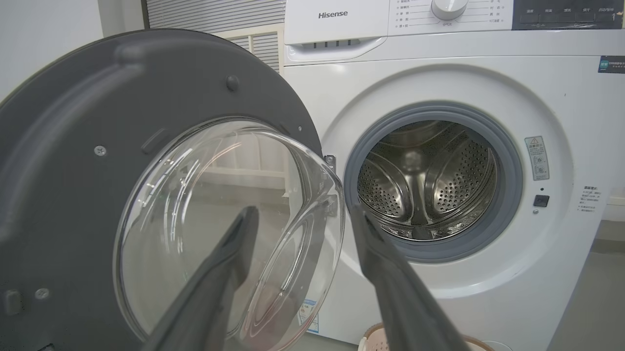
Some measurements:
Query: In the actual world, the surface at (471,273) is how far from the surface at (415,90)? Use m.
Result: about 0.385 m
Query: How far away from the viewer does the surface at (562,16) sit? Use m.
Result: about 0.346 m
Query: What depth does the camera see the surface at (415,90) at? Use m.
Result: about 0.426 m
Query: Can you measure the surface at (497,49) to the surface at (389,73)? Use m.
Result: about 0.173 m
